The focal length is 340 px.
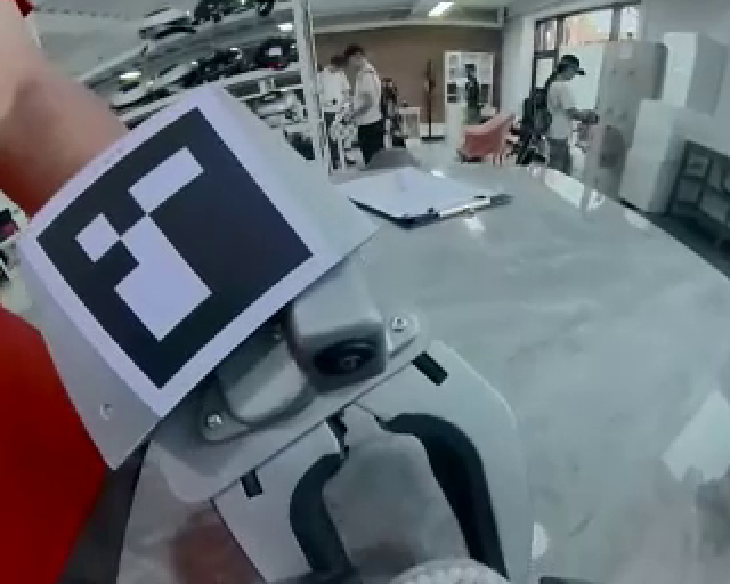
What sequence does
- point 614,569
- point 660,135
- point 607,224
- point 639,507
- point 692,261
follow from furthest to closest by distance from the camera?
point 660,135
point 607,224
point 692,261
point 639,507
point 614,569

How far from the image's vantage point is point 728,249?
1726mm

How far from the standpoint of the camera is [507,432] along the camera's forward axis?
0.11 meters

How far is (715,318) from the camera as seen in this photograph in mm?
248

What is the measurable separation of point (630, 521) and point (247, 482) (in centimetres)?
19.7

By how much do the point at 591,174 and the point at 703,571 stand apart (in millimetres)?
3852

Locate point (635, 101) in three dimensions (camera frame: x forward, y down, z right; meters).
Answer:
(2.341, -1.800, 2.097)

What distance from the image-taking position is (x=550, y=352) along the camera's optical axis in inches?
9.60

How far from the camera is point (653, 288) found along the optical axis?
30.4 centimetres

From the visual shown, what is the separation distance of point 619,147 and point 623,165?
7.38 inches

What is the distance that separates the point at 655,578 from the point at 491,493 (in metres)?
0.11

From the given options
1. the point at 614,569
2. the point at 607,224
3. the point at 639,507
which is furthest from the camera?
the point at 607,224

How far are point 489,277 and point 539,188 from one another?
0.39m

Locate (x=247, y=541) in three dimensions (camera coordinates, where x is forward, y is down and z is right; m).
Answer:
(0.121, 0.100, -0.056)

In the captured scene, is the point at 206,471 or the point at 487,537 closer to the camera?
the point at 487,537

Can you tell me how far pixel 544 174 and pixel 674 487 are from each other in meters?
0.74

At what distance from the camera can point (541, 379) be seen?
8.73 inches

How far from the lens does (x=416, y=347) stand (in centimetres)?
13.1

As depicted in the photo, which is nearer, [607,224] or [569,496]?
[569,496]

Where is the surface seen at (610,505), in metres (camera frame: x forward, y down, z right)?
(0.130, 0.111, 0.132)

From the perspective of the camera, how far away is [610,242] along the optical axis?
1.333 ft

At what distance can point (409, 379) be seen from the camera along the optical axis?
12.8cm

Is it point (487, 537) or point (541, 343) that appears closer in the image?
point (487, 537)
